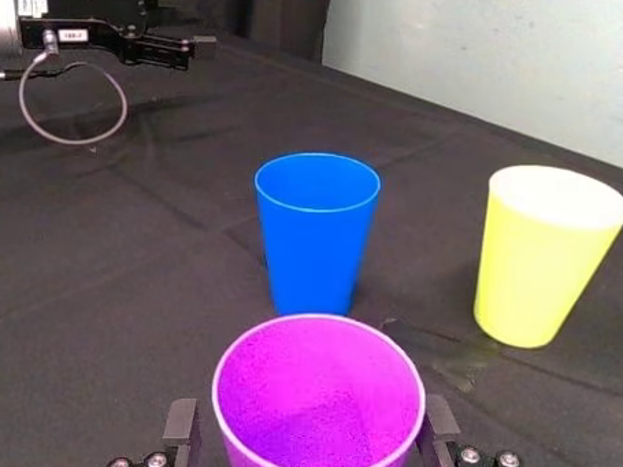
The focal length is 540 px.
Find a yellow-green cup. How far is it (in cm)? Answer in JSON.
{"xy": [552, 221], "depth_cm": 23.7}
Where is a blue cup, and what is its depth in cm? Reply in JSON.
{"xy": [315, 196], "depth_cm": 31.1}
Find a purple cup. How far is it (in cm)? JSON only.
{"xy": [318, 395], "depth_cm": 19.0}
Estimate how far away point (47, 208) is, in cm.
40.9
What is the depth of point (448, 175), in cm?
45.6
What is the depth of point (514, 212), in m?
0.25
